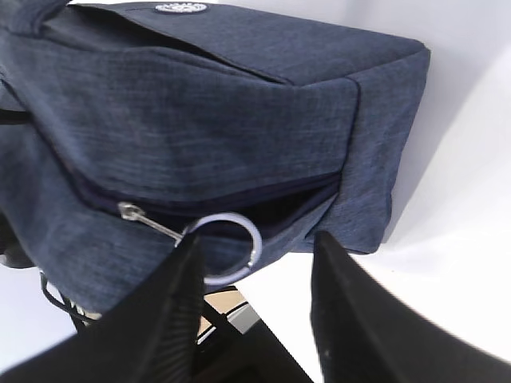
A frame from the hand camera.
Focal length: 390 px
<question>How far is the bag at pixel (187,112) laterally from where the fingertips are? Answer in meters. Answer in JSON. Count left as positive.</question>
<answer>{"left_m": 0.021}</answer>
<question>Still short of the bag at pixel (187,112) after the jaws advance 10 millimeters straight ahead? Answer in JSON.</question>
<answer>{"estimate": true}</answer>
